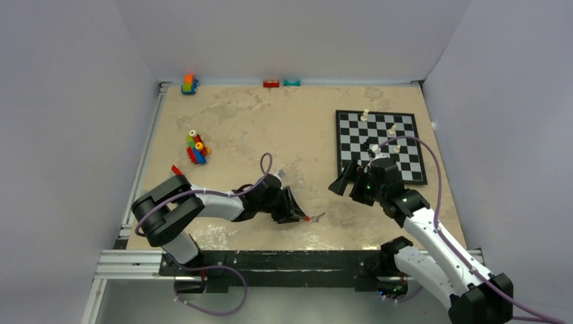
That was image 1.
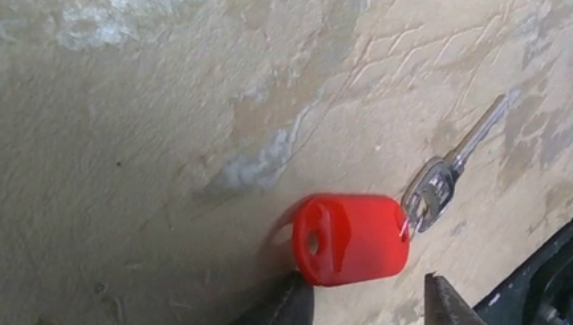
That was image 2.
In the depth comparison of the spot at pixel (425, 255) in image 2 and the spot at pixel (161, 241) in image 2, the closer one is the spot at pixel (161, 241) in image 2.
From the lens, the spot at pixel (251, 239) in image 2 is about 13.1 cm away.
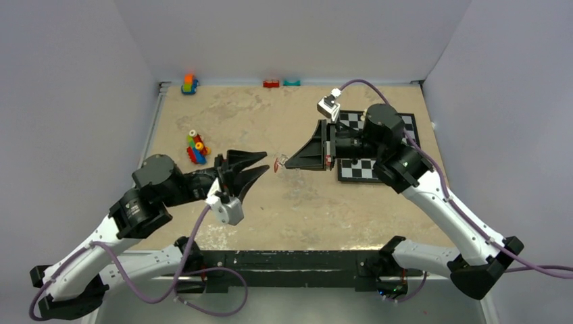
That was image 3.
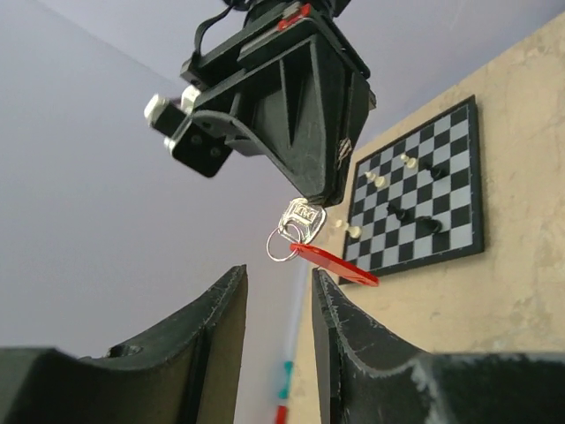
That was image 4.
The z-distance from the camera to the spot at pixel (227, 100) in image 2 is 10.9 cm.
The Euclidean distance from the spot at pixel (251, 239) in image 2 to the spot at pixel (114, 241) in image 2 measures 3.3 cm.
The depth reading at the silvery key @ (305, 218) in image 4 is 16.6 cm.
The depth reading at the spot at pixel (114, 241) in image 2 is 10.7 cm.
